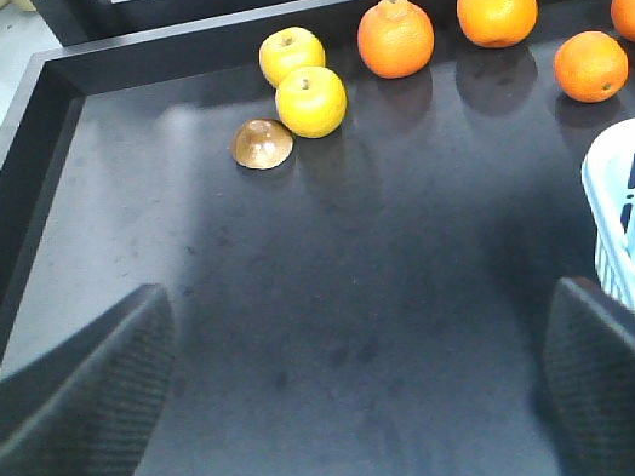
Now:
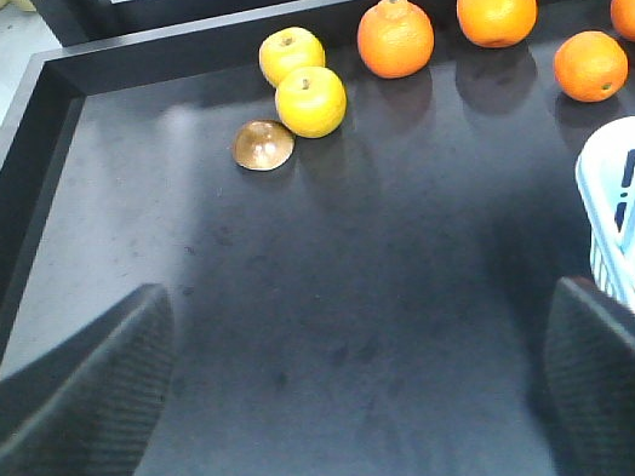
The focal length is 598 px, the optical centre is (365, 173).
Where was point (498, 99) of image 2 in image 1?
[499, 100]
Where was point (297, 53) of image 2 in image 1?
[297, 53]
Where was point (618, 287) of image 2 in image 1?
[624, 289]
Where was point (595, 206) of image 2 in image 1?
[601, 207]
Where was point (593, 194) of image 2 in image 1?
[599, 195]
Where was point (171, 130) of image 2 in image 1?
[171, 129]
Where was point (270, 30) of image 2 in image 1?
[270, 30]
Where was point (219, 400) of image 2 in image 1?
[220, 400]
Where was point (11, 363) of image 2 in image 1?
[11, 364]
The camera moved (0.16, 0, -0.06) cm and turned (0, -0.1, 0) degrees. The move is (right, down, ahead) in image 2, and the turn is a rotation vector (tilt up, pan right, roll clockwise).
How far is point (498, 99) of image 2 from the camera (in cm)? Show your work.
In image 1: (499, 100)
Lens distortion: small
With the camera's turn undone = (499, 100) rotated by (0, 0.1, 0) degrees = (500, 100)
Parallax in x = 500 - 498 = 2 px, too small to triangulate
Estimated depth: about 69.4 cm
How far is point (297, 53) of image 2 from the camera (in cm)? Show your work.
In image 1: (297, 53)
Lens distortion: small
With the camera's turn undone = (297, 53) rotated by (0, 0.1, 0) degrees = (298, 53)
Parallax in x = 298 - 297 = 1 px, too small to triangulate
Estimated depth: about 71.0 cm
